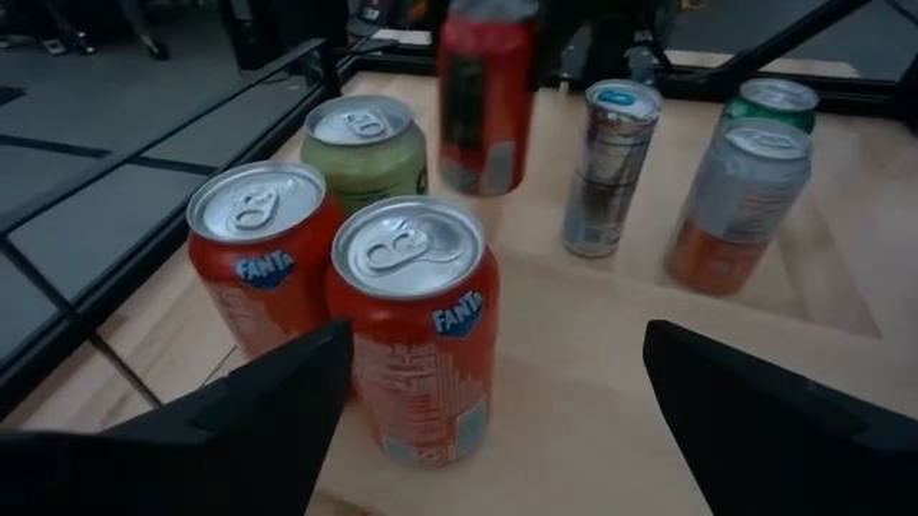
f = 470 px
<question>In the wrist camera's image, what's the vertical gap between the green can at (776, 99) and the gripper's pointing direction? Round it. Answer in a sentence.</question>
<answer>I'd say 5 cm up.</answer>
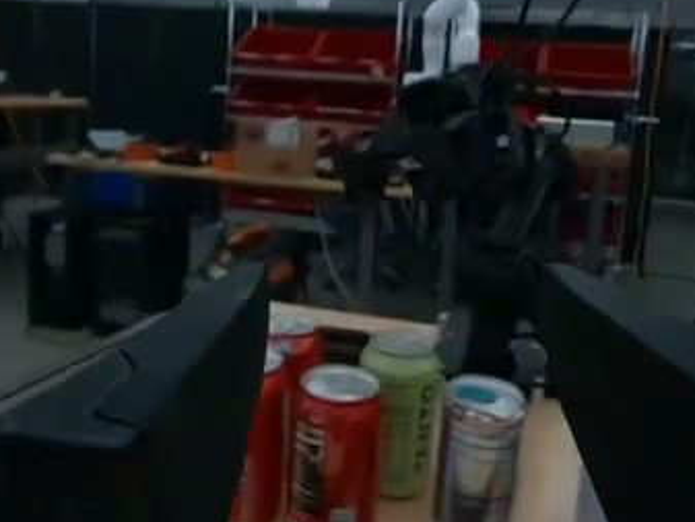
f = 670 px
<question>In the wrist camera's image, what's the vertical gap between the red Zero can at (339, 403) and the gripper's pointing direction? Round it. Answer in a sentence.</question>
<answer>I'd say 23 cm down.</answer>
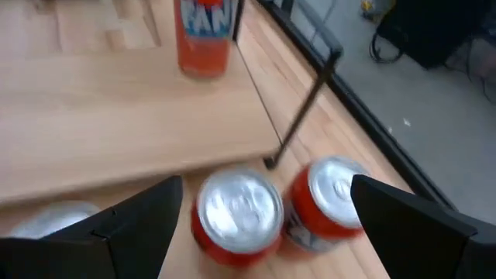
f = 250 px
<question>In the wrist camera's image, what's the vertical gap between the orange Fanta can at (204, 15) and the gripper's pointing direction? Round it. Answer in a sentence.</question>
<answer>I'd say 8 cm up.</answer>
